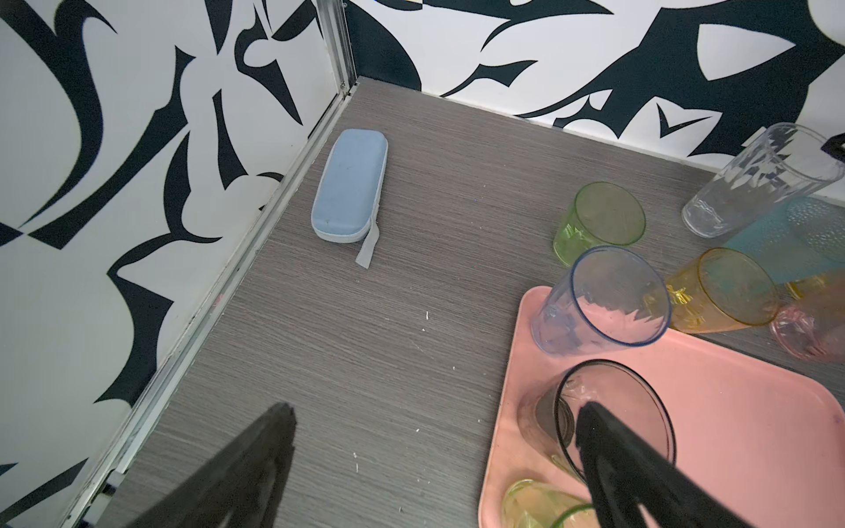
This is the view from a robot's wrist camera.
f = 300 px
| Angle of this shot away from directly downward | 24° |
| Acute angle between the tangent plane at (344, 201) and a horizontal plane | 4° |
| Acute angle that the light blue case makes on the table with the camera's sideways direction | 88° |
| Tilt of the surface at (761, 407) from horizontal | 1° |
